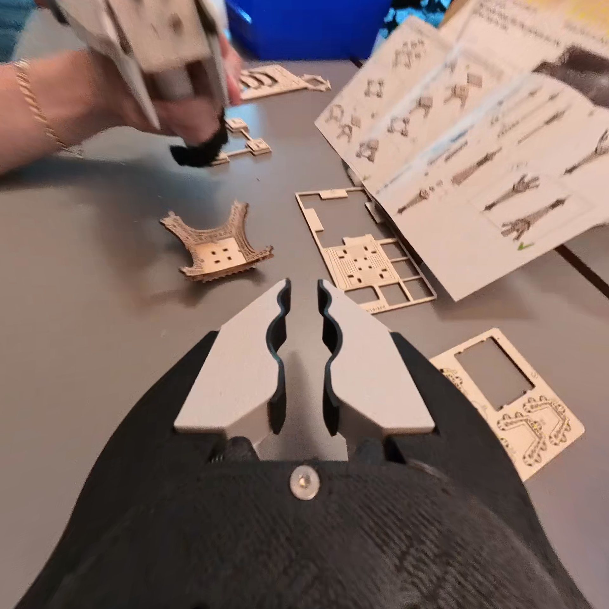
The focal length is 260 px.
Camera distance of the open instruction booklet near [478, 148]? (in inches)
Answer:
It's about 9.3 inches away.
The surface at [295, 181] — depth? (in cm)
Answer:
About 30.7 centimetres.
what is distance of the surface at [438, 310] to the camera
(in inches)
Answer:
I'd say 9.2 inches.
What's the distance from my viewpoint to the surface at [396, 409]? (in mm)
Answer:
Roughly 68 millimetres.
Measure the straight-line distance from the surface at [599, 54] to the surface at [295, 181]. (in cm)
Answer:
Best guess: 28.4 centimetres.
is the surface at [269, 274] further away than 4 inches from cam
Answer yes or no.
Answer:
yes
